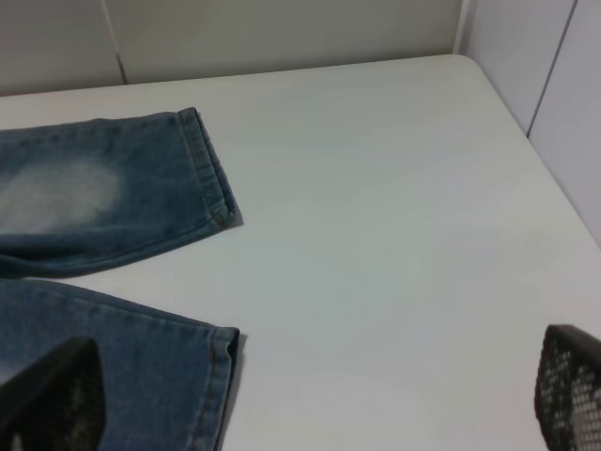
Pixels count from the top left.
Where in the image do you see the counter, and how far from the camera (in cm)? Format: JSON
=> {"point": [394, 236], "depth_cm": 50.2}
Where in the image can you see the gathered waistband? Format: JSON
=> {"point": null}
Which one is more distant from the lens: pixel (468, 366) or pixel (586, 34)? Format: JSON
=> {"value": "pixel (586, 34)"}
